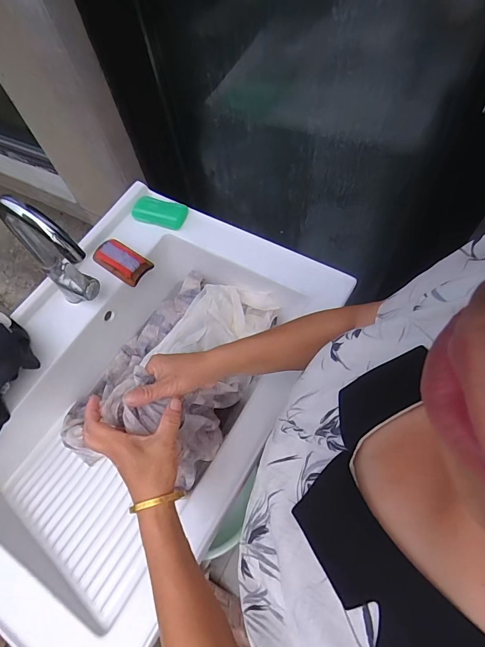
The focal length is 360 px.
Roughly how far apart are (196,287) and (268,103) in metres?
0.71

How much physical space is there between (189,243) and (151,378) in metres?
0.35

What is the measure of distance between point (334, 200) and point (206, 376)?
481 millimetres

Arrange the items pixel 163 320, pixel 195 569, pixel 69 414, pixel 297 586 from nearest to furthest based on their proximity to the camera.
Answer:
pixel 297 586
pixel 195 569
pixel 69 414
pixel 163 320

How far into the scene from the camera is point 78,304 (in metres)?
0.68

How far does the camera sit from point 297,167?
0.71 meters

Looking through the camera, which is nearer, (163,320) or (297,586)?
(297,586)

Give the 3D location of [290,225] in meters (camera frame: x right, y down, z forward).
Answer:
(0.109, -0.221, 0.831)

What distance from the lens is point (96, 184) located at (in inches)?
38.81

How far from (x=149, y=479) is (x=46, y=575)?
29.9 centimetres

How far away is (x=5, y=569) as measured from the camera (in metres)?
0.50

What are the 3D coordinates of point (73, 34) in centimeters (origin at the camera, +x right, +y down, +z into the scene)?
(-29.4, -50.3, 65.2)

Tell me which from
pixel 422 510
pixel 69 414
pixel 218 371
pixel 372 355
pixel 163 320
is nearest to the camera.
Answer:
pixel 422 510

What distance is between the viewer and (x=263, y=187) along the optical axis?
2.583ft

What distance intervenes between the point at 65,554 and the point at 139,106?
813mm

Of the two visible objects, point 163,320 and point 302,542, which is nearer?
point 302,542

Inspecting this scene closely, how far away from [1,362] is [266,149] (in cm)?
58.3

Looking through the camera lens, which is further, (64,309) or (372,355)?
(64,309)

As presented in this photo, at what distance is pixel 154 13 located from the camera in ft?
2.21

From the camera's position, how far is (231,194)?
34.28 inches

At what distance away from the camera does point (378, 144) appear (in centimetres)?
61.3

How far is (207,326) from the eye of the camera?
0.68 metres

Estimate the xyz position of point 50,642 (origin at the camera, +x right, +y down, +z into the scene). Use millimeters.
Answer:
(-246, 408, 452)
